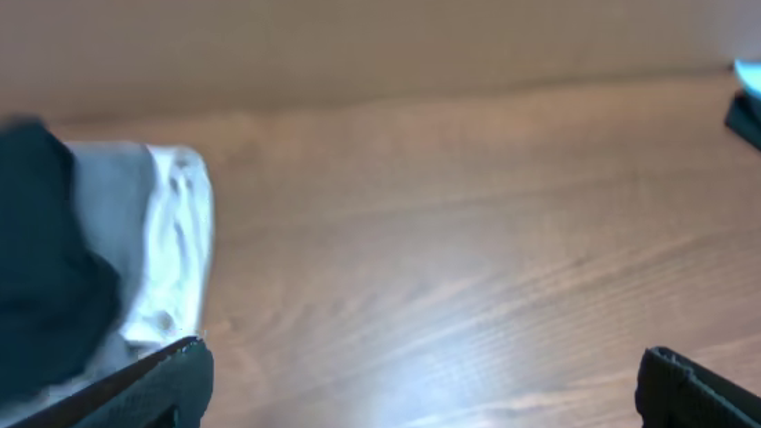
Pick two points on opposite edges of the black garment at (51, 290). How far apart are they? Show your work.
Real size ≈ 17.6 cm
Edge pixels: (51, 135), (51, 384)
Size in pixels = 384 - 135 = 249 px
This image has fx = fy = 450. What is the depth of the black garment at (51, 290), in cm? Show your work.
Depth = focal length × real size / size in pixels = 450 × 17.6 / 249 = 31.8 cm
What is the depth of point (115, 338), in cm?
33.2
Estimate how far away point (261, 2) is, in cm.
41.3
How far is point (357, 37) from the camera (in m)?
0.477
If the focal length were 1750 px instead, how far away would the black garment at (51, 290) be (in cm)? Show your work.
Depth = focal length × real size / size in pixels = 1750 × 17.6 / 249 = 123.7 cm
